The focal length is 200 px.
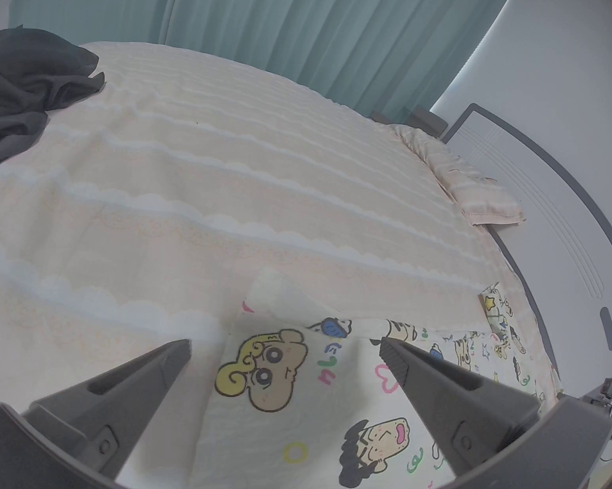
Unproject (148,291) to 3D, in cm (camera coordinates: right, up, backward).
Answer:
(-8.3, -2.6, -8.8)

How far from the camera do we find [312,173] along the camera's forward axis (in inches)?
9.95

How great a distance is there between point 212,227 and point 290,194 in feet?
0.302

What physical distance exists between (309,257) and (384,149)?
0.571m

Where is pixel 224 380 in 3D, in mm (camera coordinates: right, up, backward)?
(-37, -65, -81)

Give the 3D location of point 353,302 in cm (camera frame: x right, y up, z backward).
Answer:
(3.7, -4.5, -15.3)

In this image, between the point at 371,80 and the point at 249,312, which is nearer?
the point at 249,312

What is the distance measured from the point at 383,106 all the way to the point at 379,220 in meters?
1.404

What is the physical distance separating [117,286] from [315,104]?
700 millimetres

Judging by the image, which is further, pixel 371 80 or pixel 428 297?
pixel 371 80

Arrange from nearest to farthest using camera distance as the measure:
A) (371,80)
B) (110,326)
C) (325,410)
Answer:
1. (110,326)
2. (325,410)
3. (371,80)

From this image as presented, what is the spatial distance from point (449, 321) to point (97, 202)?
348 millimetres

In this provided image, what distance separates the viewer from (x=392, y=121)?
1189 millimetres

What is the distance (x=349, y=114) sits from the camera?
75.0cm

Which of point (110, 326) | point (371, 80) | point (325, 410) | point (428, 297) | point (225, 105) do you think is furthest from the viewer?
point (371, 80)

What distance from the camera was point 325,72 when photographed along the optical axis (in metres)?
0.972

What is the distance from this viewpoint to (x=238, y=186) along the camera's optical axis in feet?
0.566

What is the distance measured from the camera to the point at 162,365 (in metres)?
0.059

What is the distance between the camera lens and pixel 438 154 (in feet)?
2.365

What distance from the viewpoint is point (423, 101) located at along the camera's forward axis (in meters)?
1.166

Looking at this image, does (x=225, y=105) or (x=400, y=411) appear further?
(x=225, y=105)

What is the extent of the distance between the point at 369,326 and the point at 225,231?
0.114m

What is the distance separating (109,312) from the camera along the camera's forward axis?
72 millimetres
